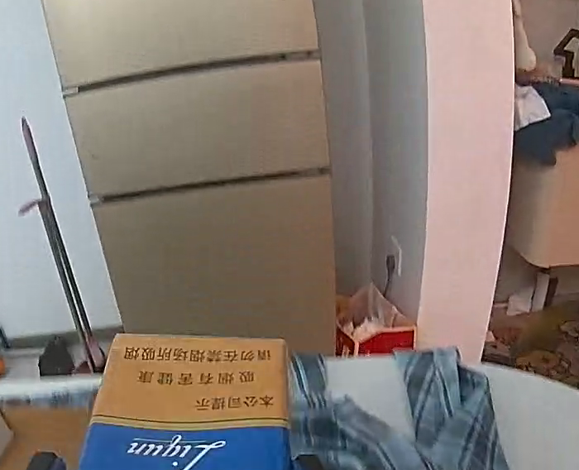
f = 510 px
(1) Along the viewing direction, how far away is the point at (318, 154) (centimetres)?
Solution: 107.2
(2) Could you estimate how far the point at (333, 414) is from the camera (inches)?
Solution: 14.8
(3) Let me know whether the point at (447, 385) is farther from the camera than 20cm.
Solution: yep
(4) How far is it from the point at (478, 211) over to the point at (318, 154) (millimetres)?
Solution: 477
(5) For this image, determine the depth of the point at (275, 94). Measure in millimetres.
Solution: 1010
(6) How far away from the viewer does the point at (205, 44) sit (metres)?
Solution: 0.951
